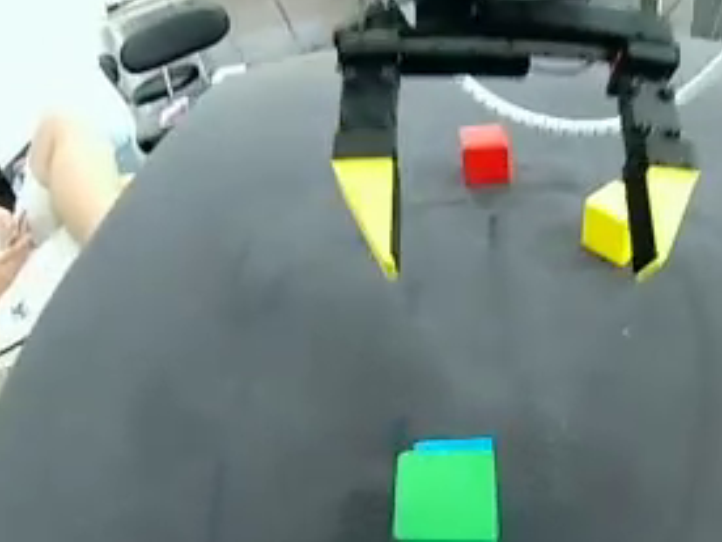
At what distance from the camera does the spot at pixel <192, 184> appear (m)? About 0.48 m.
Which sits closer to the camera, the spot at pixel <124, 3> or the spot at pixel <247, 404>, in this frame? The spot at pixel <247, 404>.
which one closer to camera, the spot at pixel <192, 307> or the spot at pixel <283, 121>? The spot at pixel <192, 307>.
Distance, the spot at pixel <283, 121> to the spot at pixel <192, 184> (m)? About 0.11 m.
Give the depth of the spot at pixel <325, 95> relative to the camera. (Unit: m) About 0.56 m.
